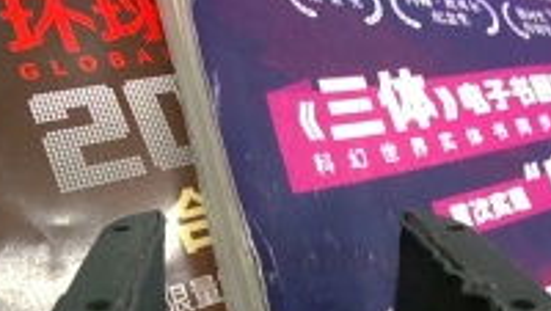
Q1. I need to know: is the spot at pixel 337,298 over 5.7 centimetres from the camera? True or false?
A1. True

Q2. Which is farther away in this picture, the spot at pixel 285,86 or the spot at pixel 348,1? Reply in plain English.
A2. The more distant is the spot at pixel 348,1.

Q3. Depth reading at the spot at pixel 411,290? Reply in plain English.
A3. 9.2 centimetres or so.

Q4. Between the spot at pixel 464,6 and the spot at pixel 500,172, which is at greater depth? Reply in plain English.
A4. The spot at pixel 464,6 sits farther back.

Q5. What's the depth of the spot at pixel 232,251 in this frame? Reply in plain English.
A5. I'd say 11.4 centimetres.

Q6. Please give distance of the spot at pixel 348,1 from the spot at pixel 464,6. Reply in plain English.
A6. About 4.4 centimetres.

